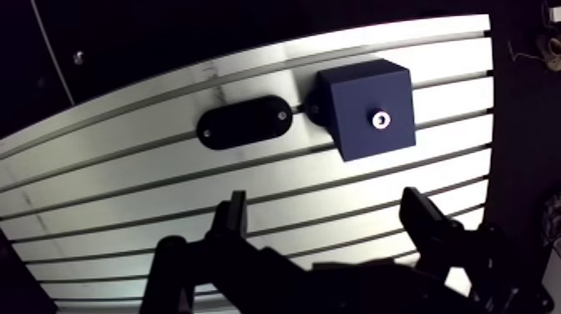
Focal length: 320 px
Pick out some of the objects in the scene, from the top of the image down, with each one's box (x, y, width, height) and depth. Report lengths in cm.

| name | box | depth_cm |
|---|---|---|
| dark blue box | [316, 59, 100, 102] | 26.6 |
| black oval plate | [196, 96, 96, 54] | 33.2 |

